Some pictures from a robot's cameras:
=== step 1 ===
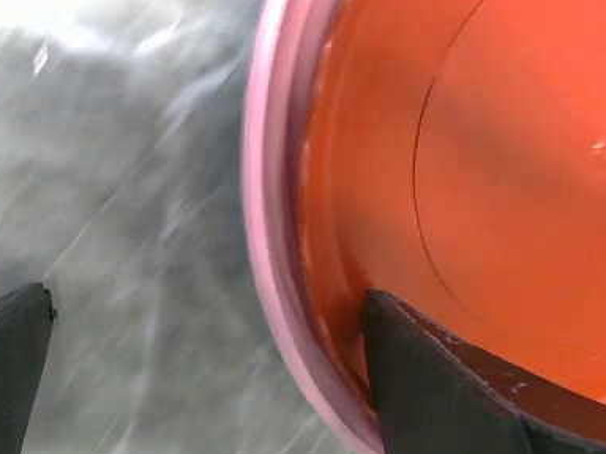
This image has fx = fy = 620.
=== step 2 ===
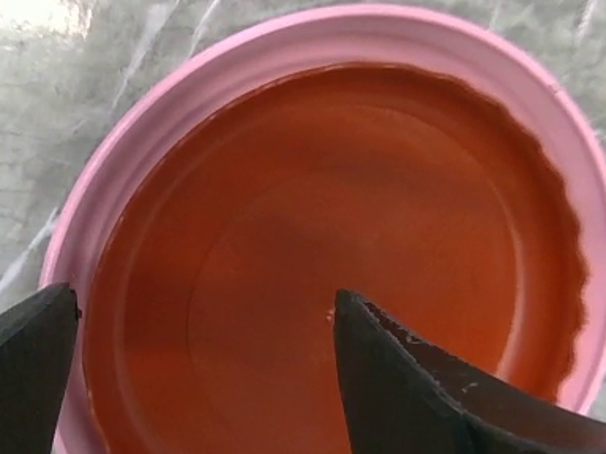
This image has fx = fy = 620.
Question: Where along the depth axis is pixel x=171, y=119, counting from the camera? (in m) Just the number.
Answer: 0.18

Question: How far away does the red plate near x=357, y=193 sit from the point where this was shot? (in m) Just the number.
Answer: 0.22

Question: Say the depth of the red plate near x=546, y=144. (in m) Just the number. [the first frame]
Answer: 0.17

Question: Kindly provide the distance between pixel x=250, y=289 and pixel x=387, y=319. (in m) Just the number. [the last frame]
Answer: 0.09

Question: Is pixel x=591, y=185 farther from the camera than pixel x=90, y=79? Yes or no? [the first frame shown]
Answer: Yes.

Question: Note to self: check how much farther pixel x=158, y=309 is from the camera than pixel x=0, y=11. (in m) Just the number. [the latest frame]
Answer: 0.03

